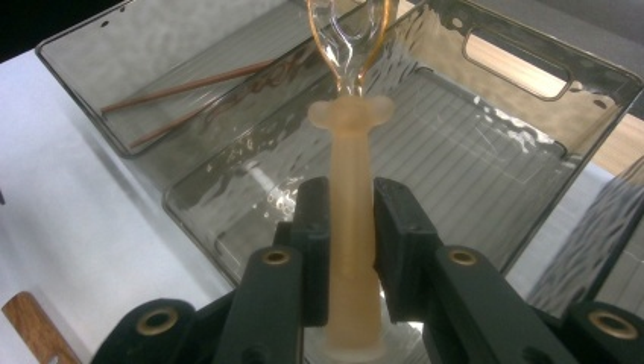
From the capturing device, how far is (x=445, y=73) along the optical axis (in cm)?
31.1

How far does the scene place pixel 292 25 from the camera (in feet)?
1.196

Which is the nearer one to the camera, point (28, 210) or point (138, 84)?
point (28, 210)

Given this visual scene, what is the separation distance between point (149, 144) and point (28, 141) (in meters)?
0.198

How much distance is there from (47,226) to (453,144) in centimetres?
33.3

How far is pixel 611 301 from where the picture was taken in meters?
0.212

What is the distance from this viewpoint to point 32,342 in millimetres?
207

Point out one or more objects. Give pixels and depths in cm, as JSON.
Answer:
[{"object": "peach-handled whisk", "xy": [353, 228], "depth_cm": 8.2}]

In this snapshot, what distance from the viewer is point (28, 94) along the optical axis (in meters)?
0.332

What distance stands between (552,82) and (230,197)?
25.0 centimetres

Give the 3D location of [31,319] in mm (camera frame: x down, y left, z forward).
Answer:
(90, 189, 214)

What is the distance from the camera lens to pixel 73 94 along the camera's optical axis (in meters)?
0.225

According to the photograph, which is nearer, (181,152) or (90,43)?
(181,152)

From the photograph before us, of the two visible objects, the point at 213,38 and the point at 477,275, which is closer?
the point at 477,275

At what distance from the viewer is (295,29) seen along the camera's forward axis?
1.181 feet

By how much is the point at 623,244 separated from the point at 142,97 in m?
0.370

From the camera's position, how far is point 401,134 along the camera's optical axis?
0.283 meters

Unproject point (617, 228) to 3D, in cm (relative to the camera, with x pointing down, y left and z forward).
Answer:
(2.4, -15.2, 16.8)
